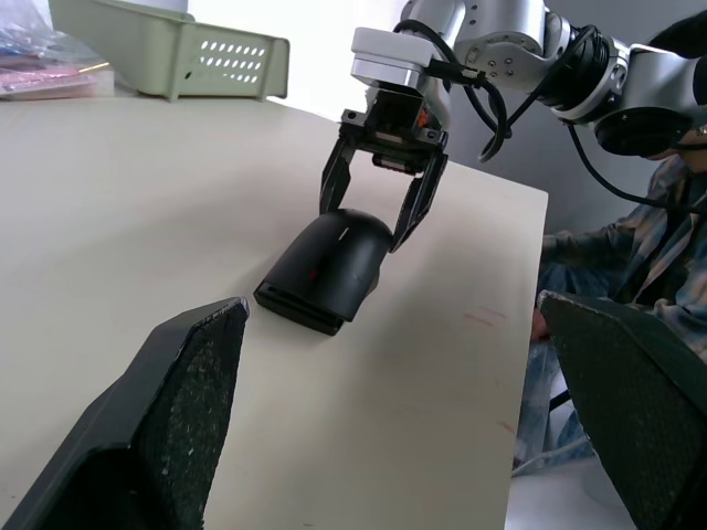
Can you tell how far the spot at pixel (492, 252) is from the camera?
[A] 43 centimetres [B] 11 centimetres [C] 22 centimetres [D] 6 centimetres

A

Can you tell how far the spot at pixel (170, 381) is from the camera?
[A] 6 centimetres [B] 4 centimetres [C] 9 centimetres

A

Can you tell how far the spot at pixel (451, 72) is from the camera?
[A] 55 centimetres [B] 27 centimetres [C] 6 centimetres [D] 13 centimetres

B

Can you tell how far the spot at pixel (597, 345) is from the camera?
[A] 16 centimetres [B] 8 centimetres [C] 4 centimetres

B

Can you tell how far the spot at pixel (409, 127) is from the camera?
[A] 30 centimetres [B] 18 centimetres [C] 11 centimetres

A

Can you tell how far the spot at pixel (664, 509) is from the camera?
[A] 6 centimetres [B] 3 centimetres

A

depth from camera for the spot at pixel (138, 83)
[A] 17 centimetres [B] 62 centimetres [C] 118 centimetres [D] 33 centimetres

B

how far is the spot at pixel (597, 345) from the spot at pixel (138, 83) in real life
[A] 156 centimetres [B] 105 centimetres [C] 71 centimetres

C

